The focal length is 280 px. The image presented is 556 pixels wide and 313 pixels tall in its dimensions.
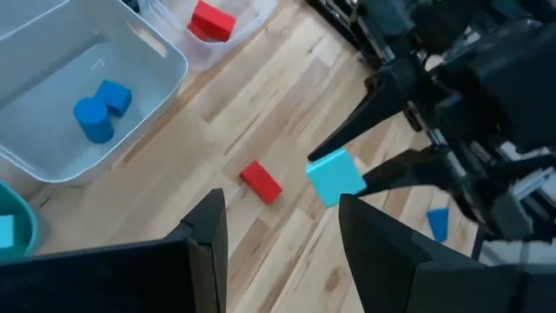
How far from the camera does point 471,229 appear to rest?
0.571m

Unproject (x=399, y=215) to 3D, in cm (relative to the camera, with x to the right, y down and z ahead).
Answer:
(21.4, 10.1, 50.4)

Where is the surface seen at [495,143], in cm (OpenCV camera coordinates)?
(14.3, -1.1, 18.4)

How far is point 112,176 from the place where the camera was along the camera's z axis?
1.117 feet

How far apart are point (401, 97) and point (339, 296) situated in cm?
32.9

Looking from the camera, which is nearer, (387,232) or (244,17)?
(387,232)

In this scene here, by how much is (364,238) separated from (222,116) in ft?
1.192

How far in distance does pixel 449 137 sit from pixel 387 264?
0.515 ft

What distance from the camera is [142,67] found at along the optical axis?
1.246 feet

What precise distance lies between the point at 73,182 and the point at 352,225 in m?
0.298

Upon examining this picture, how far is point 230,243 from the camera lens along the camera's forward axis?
1.231 ft

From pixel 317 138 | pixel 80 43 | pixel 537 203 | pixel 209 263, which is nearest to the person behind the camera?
pixel 209 263

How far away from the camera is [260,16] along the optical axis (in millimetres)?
459

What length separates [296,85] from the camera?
486 millimetres

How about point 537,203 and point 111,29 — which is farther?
point 111,29

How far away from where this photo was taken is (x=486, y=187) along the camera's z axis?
7.59 inches

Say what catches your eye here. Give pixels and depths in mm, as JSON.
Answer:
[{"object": "cube", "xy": [336, 176], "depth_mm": 196}]

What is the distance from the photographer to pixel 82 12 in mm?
320
